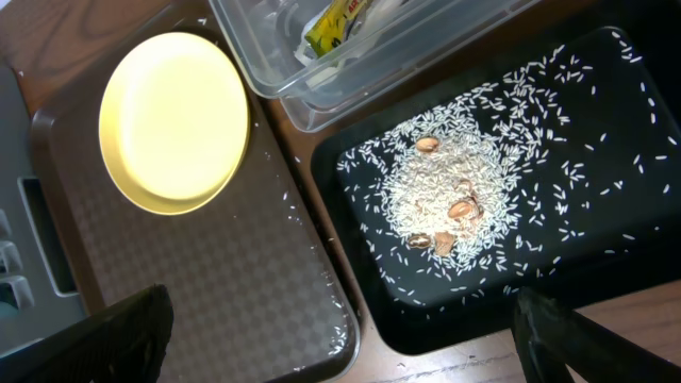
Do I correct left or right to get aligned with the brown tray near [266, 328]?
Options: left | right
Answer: left
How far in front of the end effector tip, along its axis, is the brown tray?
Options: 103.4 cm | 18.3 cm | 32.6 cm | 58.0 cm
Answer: 18.3 cm
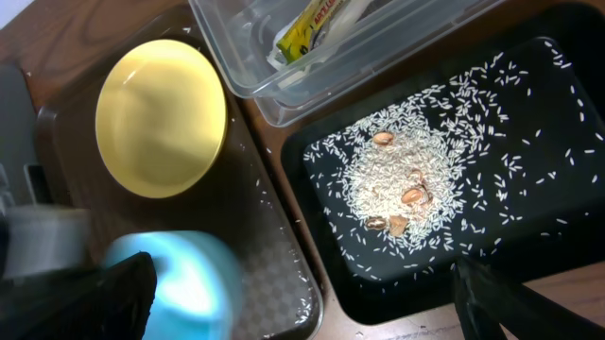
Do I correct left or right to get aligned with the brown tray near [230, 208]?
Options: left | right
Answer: left
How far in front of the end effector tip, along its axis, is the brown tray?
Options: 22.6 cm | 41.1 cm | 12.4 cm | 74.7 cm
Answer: 22.6 cm
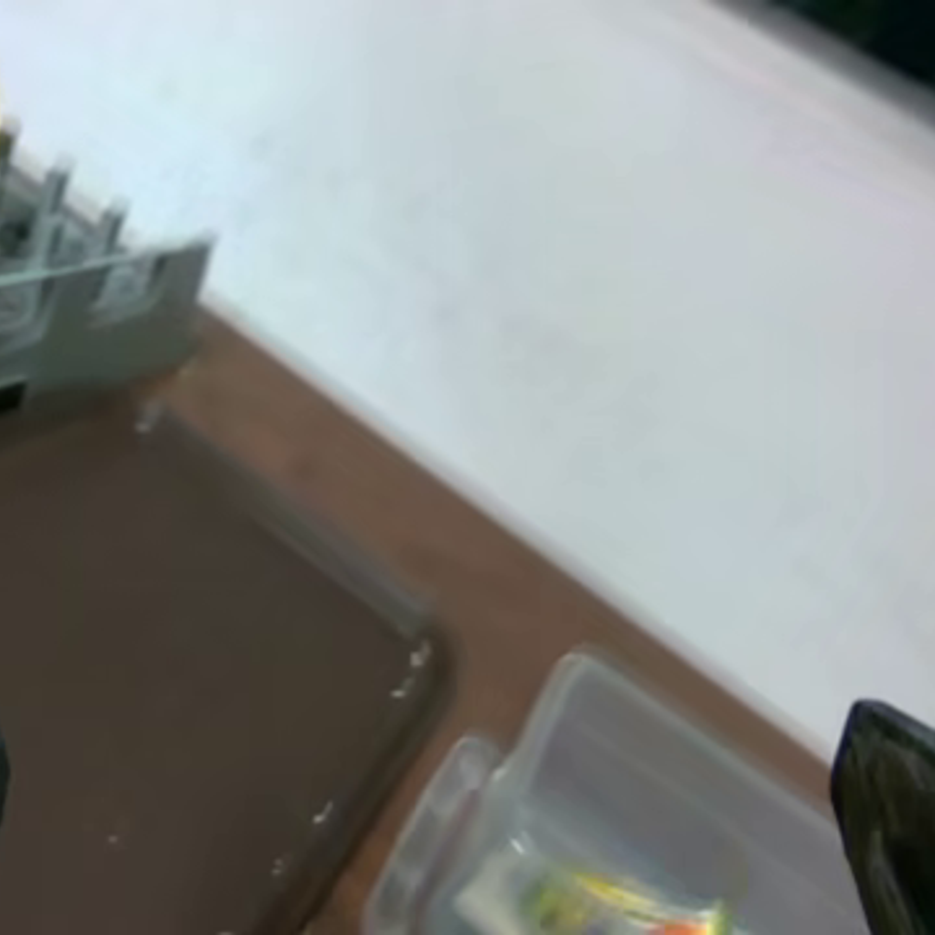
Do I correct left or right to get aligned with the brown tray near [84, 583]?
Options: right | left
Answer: left
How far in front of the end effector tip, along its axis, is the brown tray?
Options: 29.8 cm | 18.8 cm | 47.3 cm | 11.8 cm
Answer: 29.8 cm
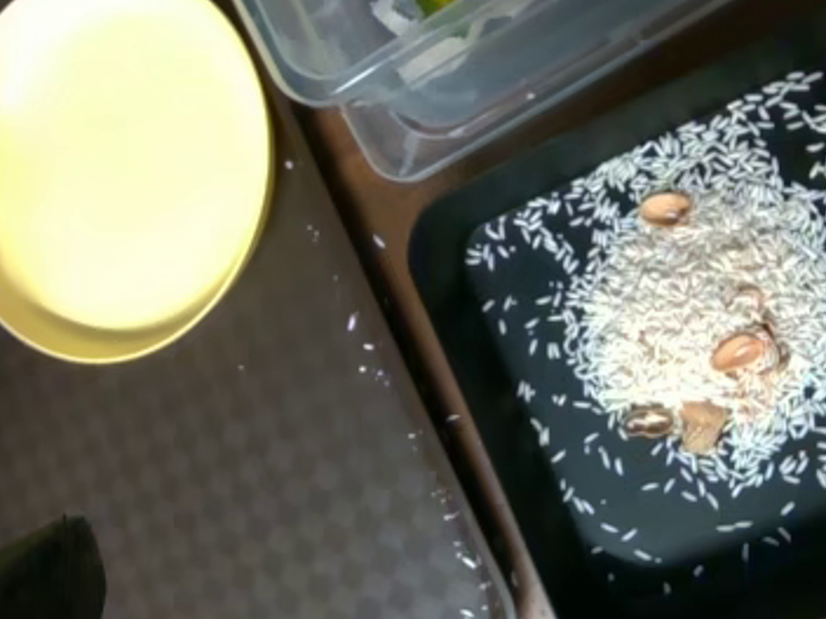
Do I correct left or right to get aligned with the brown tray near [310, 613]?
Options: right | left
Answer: left
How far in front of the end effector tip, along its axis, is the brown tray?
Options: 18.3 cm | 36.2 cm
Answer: 18.3 cm
